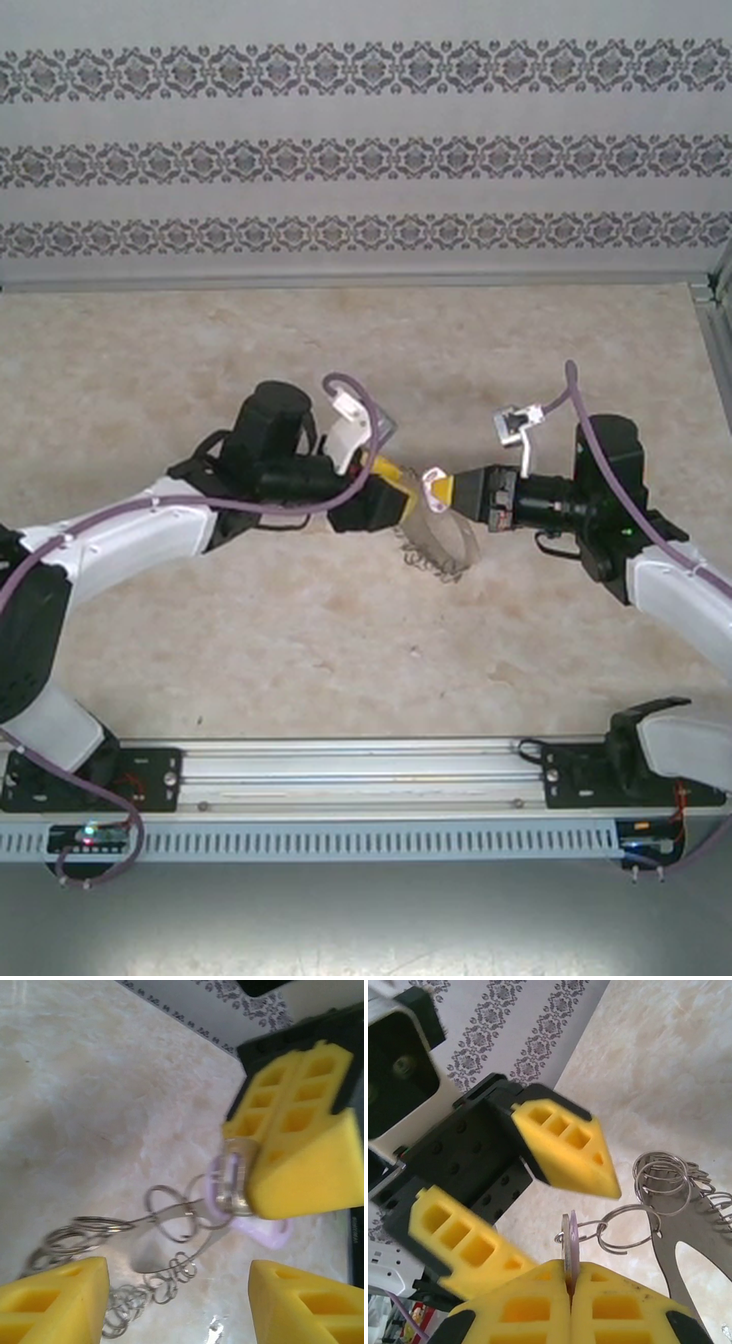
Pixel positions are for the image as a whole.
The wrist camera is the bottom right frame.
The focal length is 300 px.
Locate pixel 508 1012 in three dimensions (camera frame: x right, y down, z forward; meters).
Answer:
(-0.098, -0.356, 0.716)

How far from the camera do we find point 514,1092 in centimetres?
15.6

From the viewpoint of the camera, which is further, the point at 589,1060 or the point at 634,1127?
the point at 589,1060

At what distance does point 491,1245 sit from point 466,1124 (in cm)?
6.7

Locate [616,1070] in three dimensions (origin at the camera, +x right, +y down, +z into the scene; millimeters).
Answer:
(114, -157, 506)

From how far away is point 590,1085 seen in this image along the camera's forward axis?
1.879 ft

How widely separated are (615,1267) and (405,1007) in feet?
0.99

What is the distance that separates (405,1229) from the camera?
120 mm

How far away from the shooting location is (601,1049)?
23.58 inches

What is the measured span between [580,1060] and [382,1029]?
1.989ft

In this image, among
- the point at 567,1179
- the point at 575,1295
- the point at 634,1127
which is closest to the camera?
the point at 575,1295

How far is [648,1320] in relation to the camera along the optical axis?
59 millimetres

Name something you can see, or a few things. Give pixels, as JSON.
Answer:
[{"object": "keyring", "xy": [707, 1222]}]

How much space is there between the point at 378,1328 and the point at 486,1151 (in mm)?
1433

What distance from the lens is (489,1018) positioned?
2.320 ft

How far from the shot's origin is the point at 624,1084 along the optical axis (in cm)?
46.6

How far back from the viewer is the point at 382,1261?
17.07 inches
